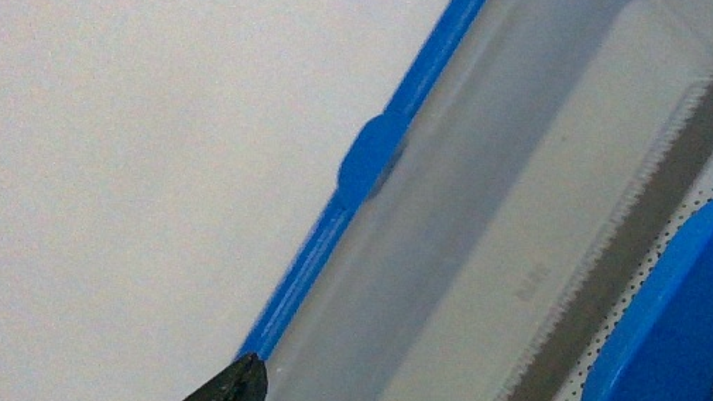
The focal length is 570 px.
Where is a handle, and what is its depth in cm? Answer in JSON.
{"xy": [438, 45], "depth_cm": 43.7}
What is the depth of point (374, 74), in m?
0.437
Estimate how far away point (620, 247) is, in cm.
14.2
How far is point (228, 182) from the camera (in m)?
0.431
